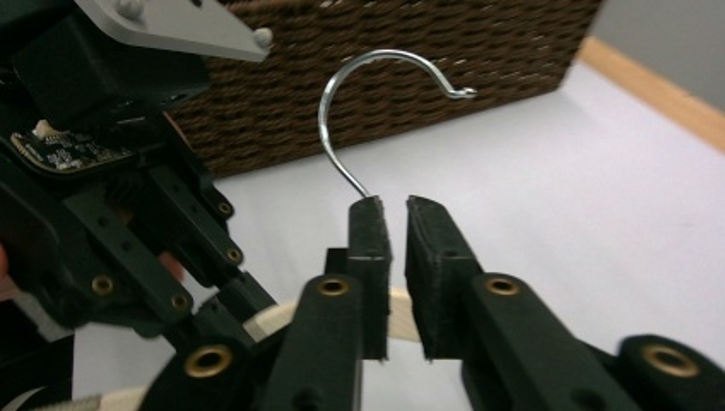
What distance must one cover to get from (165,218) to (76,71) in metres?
0.062

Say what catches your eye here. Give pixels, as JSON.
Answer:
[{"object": "hook", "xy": [385, 53]}]

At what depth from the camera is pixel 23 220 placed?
102 millimetres

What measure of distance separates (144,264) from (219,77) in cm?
14.8

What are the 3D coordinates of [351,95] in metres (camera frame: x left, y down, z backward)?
(0.008, -0.079, -0.269)

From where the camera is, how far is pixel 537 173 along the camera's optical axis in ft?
0.973

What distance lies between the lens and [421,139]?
320mm

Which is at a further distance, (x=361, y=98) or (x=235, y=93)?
(x=361, y=98)

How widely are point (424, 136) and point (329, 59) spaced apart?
0.377 feet

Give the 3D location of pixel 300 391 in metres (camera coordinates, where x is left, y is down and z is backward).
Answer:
(0.008, 0.023, -0.046)

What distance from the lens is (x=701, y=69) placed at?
3.641 ft

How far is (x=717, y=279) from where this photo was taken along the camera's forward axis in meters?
0.238

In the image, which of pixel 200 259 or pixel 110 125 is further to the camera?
pixel 200 259

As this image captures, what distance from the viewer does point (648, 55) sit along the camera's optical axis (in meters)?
1.199

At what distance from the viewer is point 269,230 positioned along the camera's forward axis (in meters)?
0.259

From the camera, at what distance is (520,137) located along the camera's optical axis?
1.059ft

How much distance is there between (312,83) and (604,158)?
0.812 feet

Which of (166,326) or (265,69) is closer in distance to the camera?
(166,326)
